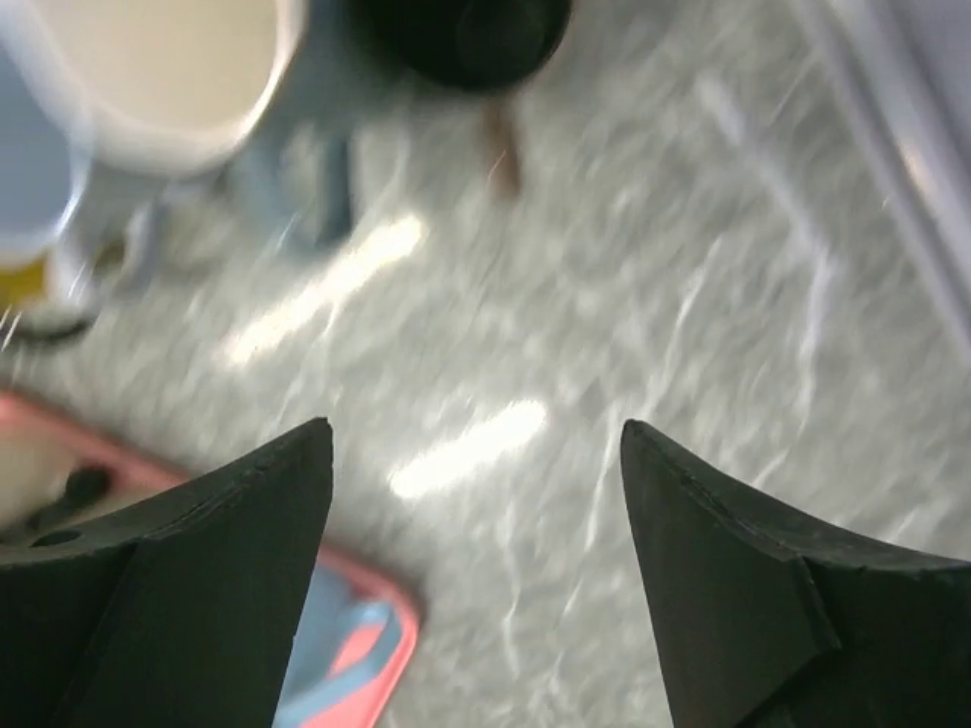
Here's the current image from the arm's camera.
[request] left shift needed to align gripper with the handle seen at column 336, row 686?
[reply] yes
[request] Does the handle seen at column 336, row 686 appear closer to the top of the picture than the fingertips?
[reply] No.
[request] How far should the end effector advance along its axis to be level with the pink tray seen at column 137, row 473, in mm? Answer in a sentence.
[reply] The gripper's remaining advance to be level with the pink tray seen at column 137, row 473 is 85 mm.
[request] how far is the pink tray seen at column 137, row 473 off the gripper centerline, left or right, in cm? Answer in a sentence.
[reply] Measured left/right from the fingertips, the pink tray seen at column 137, row 473 sits 20.2 cm left.
